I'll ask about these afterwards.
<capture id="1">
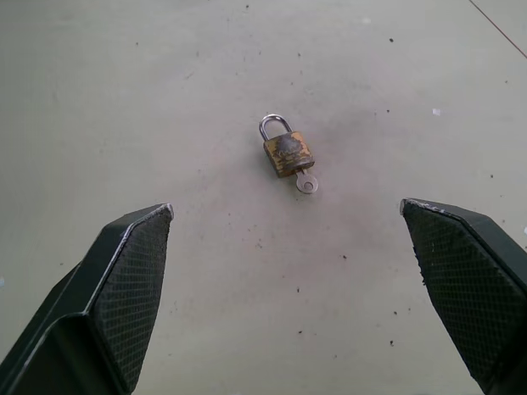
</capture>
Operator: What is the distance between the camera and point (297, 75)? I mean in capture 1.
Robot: About 9.6 inches.
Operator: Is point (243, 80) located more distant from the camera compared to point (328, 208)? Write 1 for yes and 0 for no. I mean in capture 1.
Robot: 1
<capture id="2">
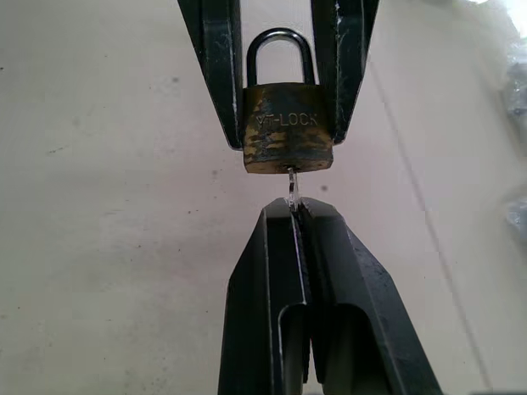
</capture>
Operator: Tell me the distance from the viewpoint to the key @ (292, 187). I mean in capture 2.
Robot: I'd estimate 4.1 inches.
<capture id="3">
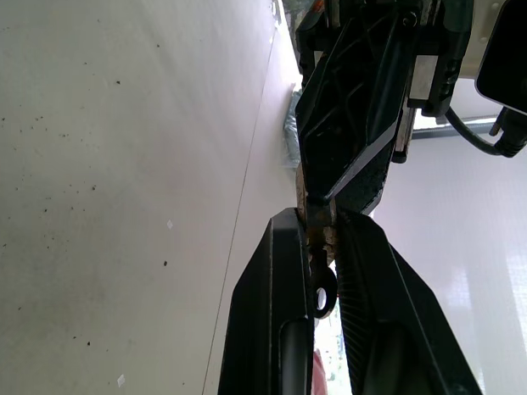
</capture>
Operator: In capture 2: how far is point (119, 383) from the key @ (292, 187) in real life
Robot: Looks like 4.3 inches.
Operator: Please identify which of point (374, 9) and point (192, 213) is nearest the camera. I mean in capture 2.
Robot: Point (374, 9) is in front.
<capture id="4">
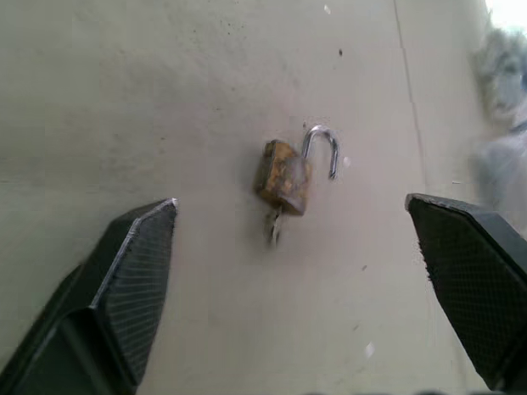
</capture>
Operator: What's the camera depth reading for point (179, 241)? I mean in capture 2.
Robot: 6.7 inches from the camera.
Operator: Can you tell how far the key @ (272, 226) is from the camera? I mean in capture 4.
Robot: It's roughly 5.4 inches from the lens.
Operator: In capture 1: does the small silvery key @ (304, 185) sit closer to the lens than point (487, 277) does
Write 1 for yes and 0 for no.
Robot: 0
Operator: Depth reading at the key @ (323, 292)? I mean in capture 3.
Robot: I'd say 3.4 inches.
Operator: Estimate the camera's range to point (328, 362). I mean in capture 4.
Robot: Point (328, 362) sits about 5.6 inches away.
